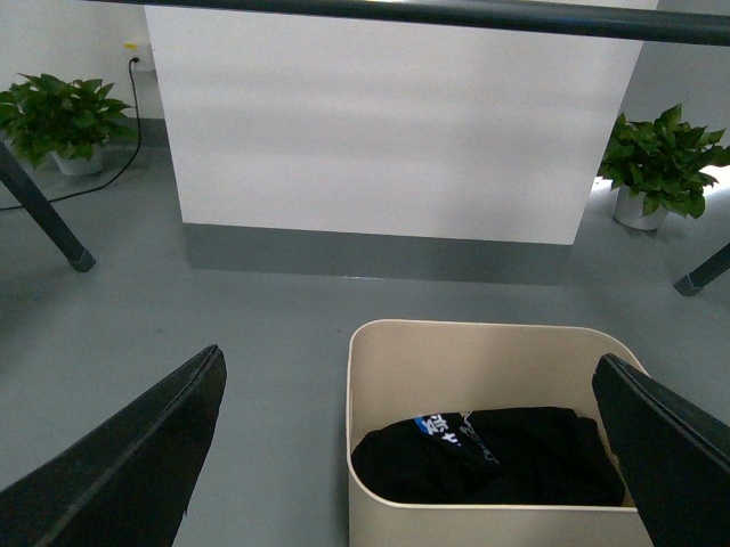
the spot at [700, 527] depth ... 7.3 cm
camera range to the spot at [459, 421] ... 67.0 cm
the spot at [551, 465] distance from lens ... 61.5 cm
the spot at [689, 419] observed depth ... 7.7 cm
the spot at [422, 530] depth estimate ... 42.2 cm
